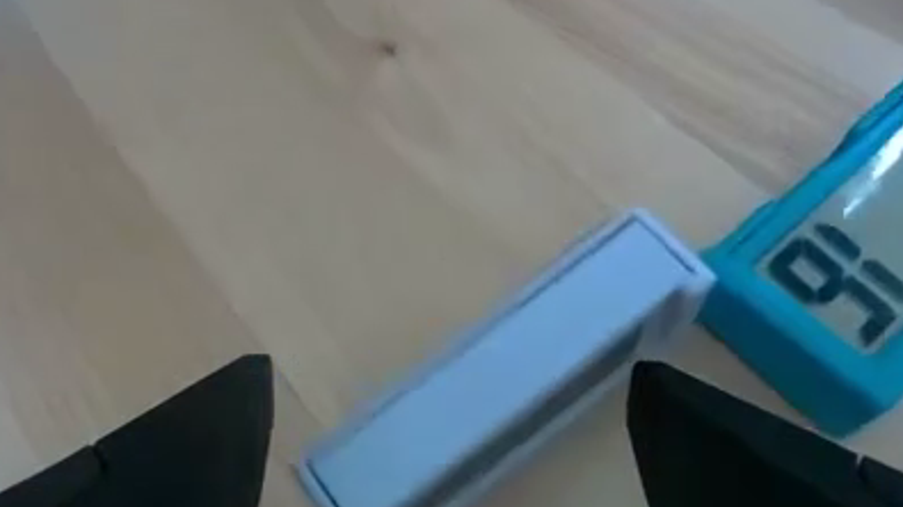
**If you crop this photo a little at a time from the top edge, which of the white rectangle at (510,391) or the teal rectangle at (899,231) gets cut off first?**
the teal rectangle

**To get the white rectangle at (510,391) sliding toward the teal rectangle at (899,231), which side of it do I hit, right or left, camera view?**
left

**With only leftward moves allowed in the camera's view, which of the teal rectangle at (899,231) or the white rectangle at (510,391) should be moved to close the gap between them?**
the teal rectangle

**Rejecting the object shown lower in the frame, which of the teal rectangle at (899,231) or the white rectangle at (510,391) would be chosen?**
the teal rectangle

